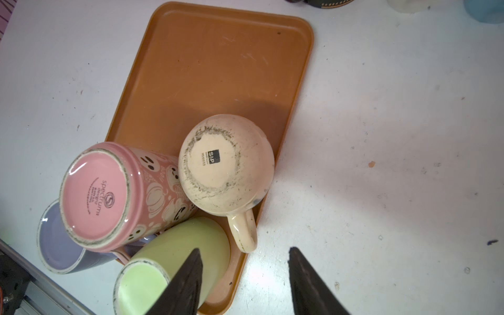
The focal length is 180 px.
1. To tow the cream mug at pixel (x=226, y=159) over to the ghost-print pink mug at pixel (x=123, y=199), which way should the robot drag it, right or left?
left
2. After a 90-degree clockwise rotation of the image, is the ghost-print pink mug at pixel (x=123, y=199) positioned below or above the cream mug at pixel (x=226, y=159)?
above
